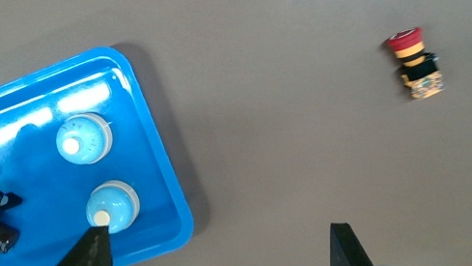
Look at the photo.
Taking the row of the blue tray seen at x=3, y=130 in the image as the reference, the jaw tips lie below it.
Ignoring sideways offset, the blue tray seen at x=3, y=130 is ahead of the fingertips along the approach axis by 12.6 in.
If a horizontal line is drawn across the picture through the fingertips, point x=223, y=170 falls above it.
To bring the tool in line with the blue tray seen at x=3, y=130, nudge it left.
